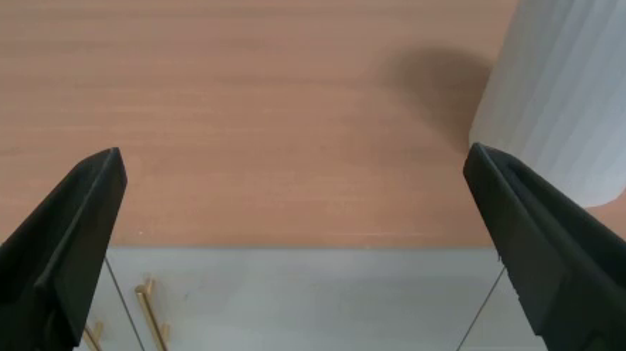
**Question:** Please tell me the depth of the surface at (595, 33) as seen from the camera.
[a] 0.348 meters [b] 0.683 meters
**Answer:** a

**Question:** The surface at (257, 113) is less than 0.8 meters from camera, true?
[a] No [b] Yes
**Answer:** b

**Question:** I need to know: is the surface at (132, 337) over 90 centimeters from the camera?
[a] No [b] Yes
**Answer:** a

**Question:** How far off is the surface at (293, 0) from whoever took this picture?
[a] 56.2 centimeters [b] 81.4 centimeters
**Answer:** b

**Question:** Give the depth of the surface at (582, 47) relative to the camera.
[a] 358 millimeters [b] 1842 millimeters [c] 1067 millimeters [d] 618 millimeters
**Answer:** a

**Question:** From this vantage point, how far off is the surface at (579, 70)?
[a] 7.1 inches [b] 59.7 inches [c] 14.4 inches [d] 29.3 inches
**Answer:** c

